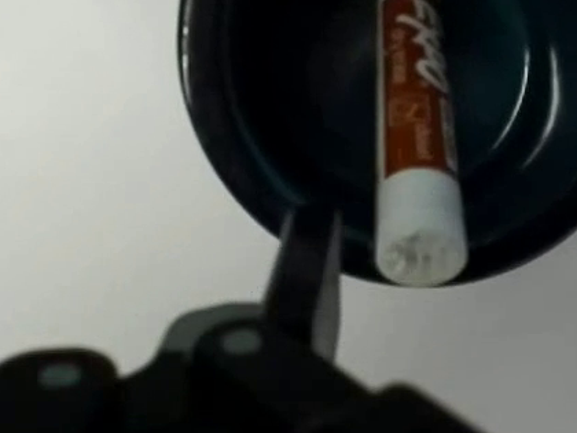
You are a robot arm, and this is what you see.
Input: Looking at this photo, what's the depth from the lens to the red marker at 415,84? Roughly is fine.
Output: 0.21 meters
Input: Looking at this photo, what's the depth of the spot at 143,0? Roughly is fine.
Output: 0.30 meters
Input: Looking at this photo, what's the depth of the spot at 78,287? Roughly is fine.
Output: 0.31 meters
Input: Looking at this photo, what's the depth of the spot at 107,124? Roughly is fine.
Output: 0.31 meters
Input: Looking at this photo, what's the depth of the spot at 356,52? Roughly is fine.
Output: 0.26 meters
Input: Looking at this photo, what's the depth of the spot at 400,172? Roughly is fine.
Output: 0.19 meters
